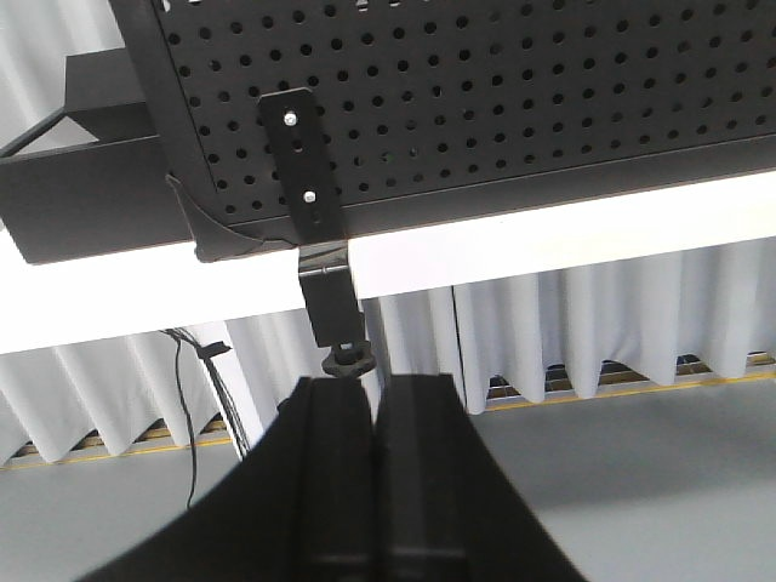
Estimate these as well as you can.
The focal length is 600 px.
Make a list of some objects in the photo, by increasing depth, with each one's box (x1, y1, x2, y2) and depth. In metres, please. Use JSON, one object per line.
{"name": "black perforated metal panel", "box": [158, 0, 776, 224], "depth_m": 0.320}
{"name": "black metal bracket", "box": [258, 89, 375, 377], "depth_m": 0.323}
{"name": "black metal bracket", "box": [165, 175, 290, 263], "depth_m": 0.366}
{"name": "white curtain", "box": [378, 239, 776, 413], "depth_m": 1.263}
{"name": "white curtain", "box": [227, 310, 381, 427], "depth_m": 1.300}
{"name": "white curtain", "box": [0, 332, 217, 463], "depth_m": 1.398}

